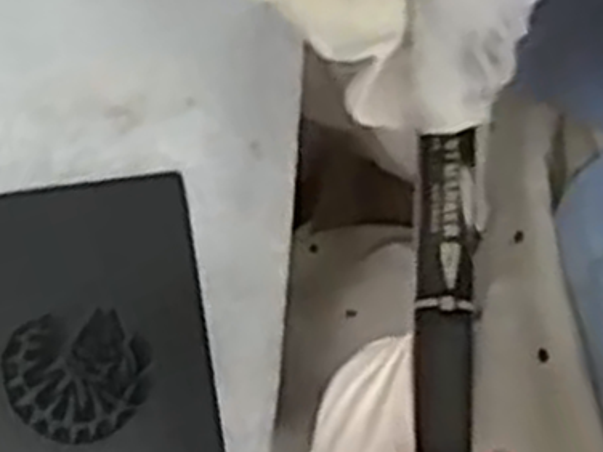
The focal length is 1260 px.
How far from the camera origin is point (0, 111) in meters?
0.29

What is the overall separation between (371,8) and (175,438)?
0.11 metres

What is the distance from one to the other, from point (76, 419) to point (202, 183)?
0.06 m

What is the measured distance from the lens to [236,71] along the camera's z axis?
0.30m

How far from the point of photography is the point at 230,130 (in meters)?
0.30

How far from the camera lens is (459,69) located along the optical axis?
22.0 centimetres

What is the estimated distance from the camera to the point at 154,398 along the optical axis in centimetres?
28.0

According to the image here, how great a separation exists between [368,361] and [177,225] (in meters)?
0.08

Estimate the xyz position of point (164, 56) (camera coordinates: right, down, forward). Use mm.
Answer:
(-32, -40, 297)

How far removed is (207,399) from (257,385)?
12 millimetres

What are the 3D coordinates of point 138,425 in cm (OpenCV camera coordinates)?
(-3.6, 4.4, 27.8)

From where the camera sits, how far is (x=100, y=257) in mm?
286

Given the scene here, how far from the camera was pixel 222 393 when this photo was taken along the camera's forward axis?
285 mm

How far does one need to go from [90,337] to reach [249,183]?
0.05 metres

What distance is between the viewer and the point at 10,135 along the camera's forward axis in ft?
0.95

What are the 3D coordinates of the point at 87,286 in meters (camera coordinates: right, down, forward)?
(-0.049, 0.014, 0.284)

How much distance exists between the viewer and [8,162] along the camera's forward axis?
0.943 ft
